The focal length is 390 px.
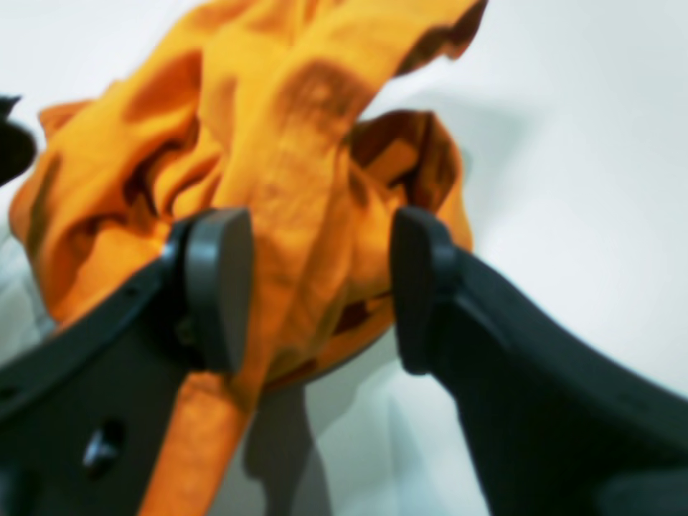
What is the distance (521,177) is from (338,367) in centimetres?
13.0

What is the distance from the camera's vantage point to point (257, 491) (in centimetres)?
15.3

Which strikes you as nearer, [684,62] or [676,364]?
[676,364]

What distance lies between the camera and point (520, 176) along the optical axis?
0.203 m

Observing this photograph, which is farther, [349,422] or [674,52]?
[674,52]

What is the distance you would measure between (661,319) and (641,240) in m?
0.037

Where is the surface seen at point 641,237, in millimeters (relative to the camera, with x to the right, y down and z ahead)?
(133, -9, 185)

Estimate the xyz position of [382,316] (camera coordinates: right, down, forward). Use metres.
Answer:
(0.017, 0.026, 0.173)

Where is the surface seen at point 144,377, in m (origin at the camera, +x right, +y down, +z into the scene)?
(-0.038, 0.023, 0.073)

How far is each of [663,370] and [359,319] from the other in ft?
0.393

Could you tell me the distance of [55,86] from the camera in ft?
0.854

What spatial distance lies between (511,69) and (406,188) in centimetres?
11.1

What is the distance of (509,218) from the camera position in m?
0.194

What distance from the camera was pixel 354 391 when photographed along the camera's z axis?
165 millimetres

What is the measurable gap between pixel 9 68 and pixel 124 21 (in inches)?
3.60

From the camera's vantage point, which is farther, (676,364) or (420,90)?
(420,90)

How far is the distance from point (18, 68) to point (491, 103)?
329 mm

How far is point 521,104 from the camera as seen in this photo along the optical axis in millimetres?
222

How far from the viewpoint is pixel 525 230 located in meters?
0.191

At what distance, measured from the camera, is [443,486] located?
0.488ft

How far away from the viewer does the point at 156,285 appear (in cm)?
7.8
